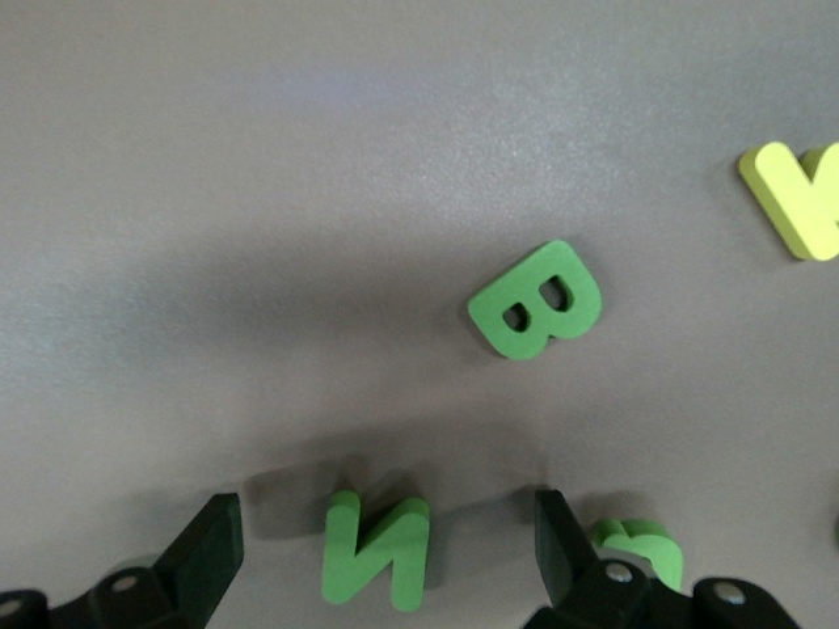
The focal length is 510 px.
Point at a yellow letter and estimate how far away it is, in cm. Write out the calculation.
Pixel: (796, 197)
Endpoints: (787, 146), (787, 248)
Apparent size = 248 − 146 = 102 px
Actual size ≈ 2.6 cm
Depth = focal length × actual size / apparent size = 510 × 2.6 / 102 = 13.0 cm
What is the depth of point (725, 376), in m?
0.139
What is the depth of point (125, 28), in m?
0.131
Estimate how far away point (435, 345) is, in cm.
14.1
